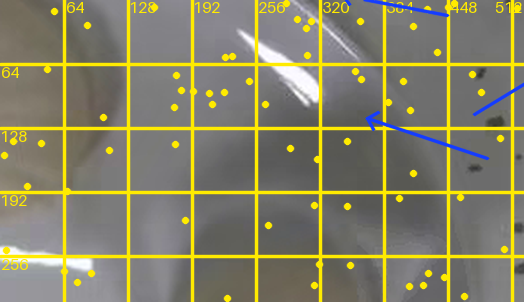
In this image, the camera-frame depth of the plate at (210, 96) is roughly 22.5 centimetres.
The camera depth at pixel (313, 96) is 22.6 centimetres.
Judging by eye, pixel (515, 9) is 24.5 centimetres from the camera.
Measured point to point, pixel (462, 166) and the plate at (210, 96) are 10.7 centimetres apart.
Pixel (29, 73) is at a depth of 21.2 centimetres.
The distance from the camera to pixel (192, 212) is 22.8 centimetres.
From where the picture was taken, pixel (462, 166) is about 24.1 centimetres away.
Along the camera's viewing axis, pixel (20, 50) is 21.1 centimetres out.
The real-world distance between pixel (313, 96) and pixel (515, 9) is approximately 9.3 centimetres.
